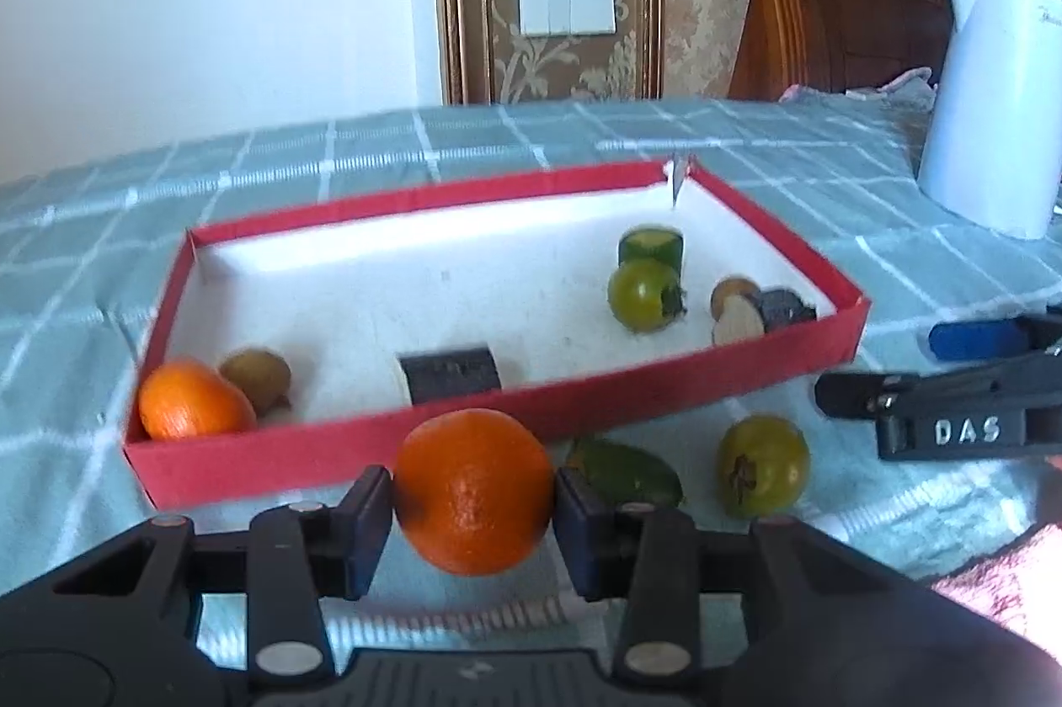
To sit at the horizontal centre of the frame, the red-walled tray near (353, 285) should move right.
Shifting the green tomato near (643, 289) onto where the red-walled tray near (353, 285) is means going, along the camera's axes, 5.5 inches to the left, 0.2 inches up and 2.2 inches forward.
